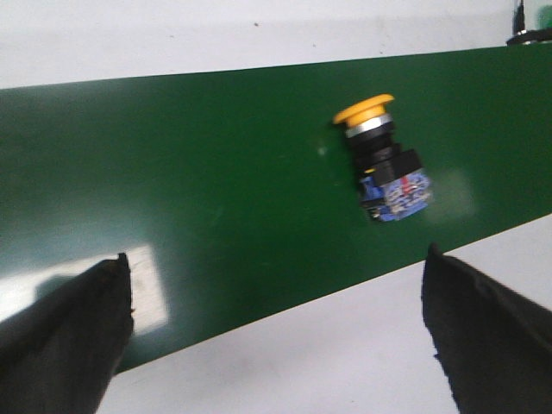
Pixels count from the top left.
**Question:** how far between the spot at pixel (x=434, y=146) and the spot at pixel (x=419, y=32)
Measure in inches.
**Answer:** 8 in

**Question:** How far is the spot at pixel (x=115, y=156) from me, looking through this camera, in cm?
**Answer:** 23 cm

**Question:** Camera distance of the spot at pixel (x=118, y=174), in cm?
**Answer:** 23 cm

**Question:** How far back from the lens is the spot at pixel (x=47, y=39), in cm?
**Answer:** 29 cm

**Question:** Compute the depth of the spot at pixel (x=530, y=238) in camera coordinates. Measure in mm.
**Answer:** 409 mm

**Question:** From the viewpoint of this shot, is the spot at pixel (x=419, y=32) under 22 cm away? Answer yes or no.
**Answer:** no

